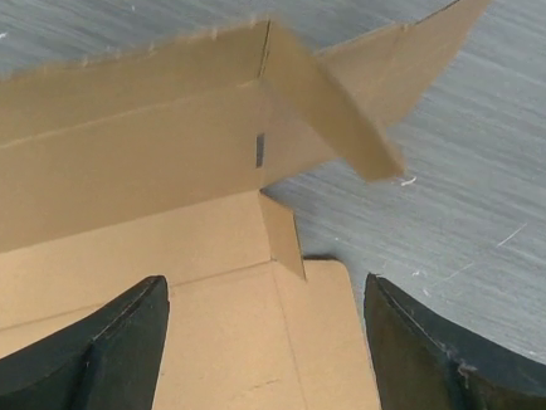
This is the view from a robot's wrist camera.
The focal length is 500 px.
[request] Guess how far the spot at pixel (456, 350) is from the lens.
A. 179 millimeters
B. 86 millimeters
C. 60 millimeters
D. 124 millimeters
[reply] B
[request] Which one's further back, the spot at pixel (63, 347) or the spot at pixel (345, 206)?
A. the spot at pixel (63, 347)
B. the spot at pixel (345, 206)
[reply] B
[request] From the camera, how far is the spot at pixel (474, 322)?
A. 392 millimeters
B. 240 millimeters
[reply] A
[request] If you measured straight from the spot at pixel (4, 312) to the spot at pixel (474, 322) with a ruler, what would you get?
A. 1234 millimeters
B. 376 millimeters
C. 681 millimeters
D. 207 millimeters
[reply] B
